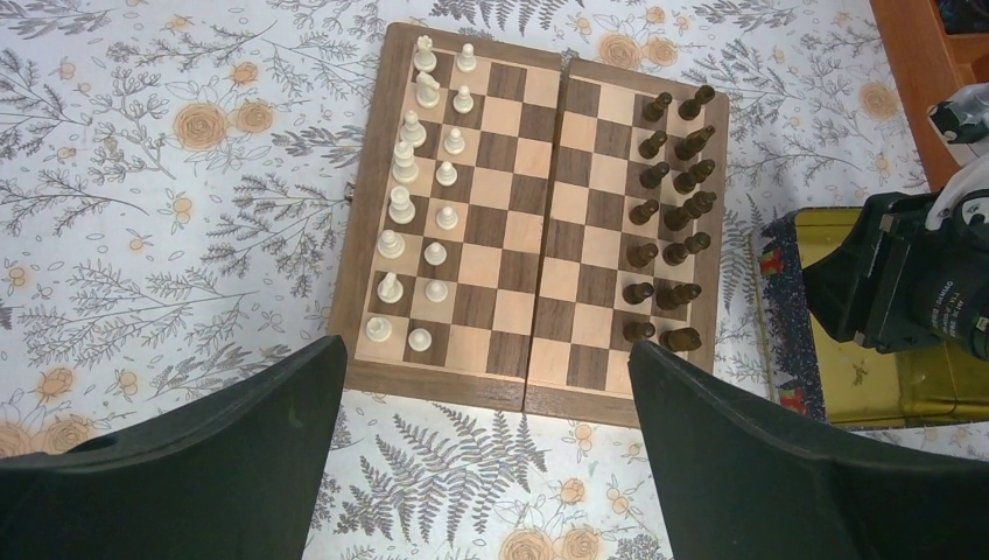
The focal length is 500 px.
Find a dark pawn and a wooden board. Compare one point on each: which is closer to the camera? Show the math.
Dark pawn: pixel (653, 110), depth: about 40.4 cm
Wooden board: pixel (579, 387), depth: about 36.5 cm
Comparison: 36.5 < 40.4
Answer: wooden board
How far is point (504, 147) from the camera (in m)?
0.391
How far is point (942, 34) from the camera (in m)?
0.445
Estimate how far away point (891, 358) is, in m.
0.427
